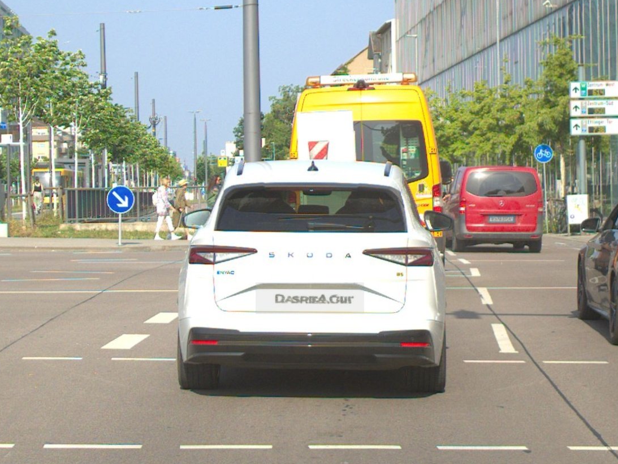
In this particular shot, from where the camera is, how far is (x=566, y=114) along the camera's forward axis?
209ft

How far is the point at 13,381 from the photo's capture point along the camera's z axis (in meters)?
14.0

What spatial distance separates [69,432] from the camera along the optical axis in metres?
11.4

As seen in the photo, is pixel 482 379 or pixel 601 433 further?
pixel 482 379

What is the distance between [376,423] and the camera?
12.0 metres

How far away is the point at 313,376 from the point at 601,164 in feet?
226

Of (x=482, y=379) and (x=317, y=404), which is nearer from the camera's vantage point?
(x=317, y=404)

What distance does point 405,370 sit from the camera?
12170 mm

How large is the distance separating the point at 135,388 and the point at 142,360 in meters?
1.94

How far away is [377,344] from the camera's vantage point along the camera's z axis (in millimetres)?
12081

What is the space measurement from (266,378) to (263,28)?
36410 mm

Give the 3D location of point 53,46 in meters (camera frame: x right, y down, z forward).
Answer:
(-7.12, -5.15, 53.88)

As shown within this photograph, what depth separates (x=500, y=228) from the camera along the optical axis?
4044cm

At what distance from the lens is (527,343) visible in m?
17.7

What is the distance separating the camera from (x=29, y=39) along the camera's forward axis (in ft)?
178

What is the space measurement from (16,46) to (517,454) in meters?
44.9

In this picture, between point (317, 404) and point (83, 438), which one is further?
point (317, 404)

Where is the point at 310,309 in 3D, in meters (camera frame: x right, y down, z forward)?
(0.01, 0.48, 12.07)

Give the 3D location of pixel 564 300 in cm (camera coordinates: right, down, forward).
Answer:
(303, 81, 2318)

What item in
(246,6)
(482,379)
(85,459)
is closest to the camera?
(85,459)

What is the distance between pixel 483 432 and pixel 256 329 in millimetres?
1581

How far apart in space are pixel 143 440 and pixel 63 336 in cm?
690

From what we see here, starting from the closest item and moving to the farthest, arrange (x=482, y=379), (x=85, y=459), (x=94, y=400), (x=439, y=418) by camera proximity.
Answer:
(x=85, y=459) → (x=439, y=418) → (x=94, y=400) → (x=482, y=379)
